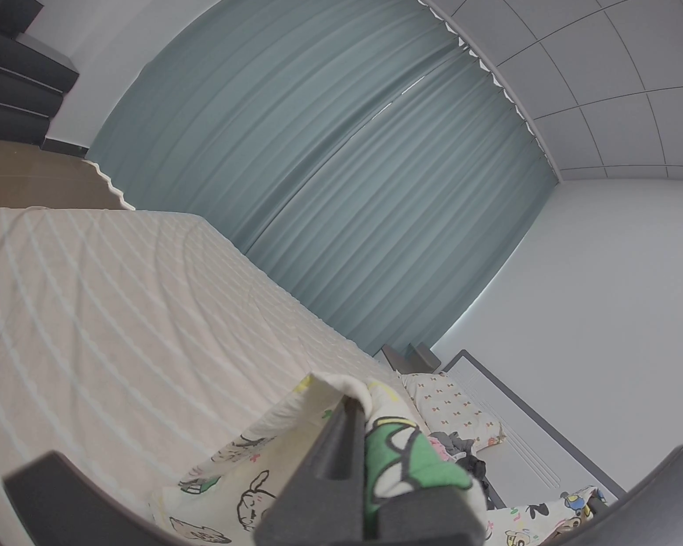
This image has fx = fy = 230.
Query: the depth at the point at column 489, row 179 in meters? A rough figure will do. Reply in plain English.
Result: The point at column 489, row 179 lies at roughly 1.6 m from the camera.
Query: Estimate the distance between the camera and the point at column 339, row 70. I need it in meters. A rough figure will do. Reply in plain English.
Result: The point at column 339, row 70 sits 1.3 m from the camera.
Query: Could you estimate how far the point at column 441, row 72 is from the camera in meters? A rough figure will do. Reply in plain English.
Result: The camera's distance to the point at column 441, row 72 comes out to 1.3 m.
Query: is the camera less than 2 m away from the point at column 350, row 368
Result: yes
